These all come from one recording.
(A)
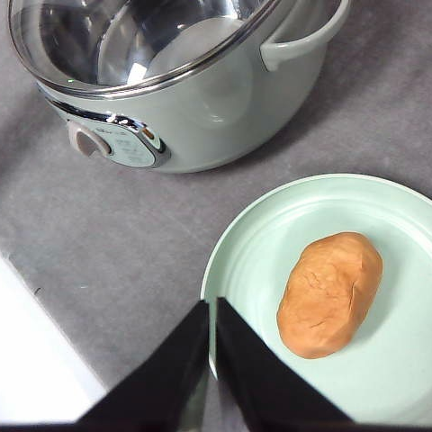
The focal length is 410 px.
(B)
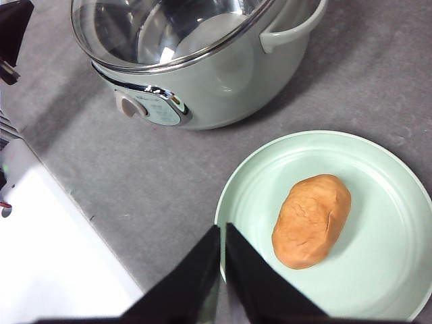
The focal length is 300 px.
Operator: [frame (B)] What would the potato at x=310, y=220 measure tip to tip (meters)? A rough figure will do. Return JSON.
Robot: {"estimate_m": 0.09}
